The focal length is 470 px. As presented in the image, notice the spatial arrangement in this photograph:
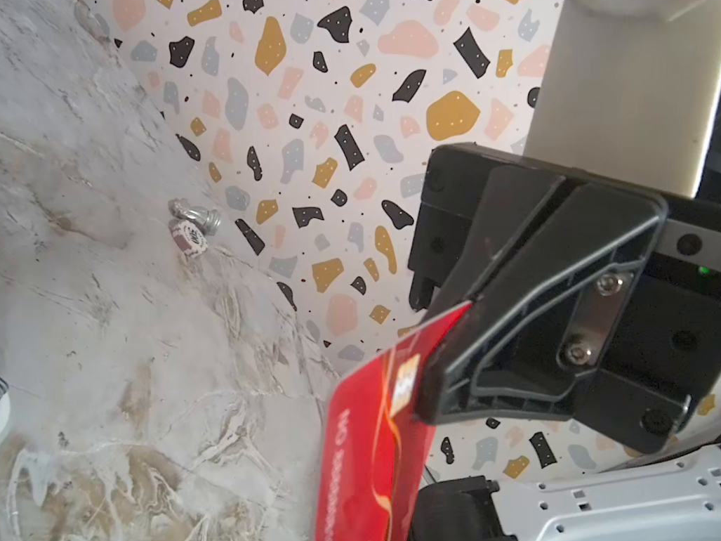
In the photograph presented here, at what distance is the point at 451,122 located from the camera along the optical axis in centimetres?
65.4

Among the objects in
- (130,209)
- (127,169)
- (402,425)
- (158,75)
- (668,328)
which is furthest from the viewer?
(158,75)

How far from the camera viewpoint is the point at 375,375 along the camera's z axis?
0.092 m

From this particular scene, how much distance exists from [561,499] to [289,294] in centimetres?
45.5

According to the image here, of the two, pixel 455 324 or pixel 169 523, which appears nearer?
pixel 455 324

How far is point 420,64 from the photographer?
0.643 m

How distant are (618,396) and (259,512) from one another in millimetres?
312

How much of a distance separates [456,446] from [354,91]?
1.703ft

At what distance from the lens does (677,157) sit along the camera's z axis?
14.7cm

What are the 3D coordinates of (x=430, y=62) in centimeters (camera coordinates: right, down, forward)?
(8.6, -24.5, 64.2)

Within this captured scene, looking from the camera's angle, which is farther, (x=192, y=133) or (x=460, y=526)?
(x=192, y=133)

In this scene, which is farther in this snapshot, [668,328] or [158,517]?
[158,517]

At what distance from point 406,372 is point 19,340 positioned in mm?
281

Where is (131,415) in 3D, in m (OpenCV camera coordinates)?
(-0.161, 0.096, 0.313)

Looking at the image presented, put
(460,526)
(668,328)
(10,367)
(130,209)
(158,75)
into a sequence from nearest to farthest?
(668,328) → (10,367) → (460,526) → (130,209) → (158,75)

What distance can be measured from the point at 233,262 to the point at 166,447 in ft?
0.881

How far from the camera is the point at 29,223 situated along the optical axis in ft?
1.074

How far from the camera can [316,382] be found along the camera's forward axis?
0.576 metres

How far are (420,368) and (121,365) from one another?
29.9 cm

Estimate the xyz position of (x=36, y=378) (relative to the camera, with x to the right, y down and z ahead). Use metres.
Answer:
(-0.197, 0.061, 0.267)

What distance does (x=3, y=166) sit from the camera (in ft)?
1.102

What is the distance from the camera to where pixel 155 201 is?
0.485 meters

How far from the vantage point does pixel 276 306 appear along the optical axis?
0.591 metres
